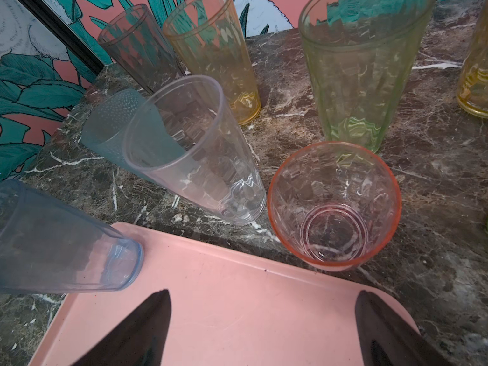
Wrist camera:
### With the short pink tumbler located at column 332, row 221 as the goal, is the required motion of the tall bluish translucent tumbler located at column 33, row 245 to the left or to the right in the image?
right

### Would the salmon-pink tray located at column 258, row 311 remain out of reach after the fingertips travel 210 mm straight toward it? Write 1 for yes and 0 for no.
0

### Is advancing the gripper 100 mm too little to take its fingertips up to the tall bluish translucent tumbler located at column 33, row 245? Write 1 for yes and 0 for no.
0

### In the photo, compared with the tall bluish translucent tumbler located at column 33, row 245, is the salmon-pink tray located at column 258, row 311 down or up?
down

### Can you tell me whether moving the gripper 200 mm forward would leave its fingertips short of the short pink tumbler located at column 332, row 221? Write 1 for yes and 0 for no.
0

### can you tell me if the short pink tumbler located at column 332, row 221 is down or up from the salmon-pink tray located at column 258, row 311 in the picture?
up

